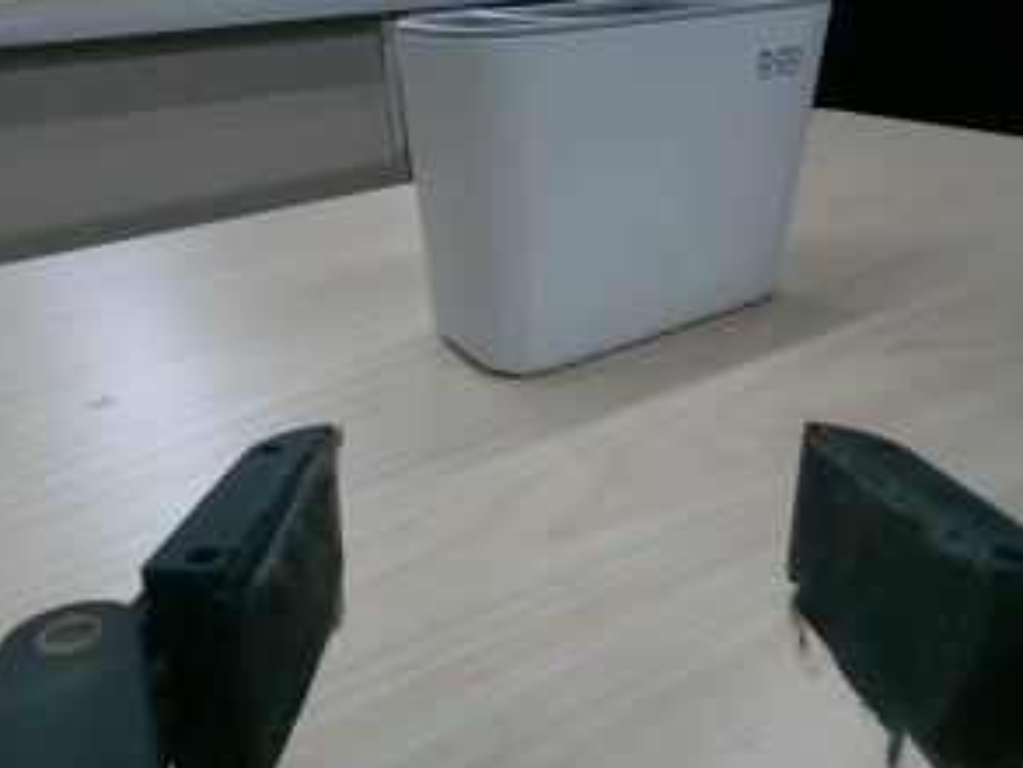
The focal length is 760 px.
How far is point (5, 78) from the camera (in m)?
1.184
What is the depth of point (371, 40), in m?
1.446
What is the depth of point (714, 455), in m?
0.226
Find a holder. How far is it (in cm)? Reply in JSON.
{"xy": [605, 176], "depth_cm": 24.0}
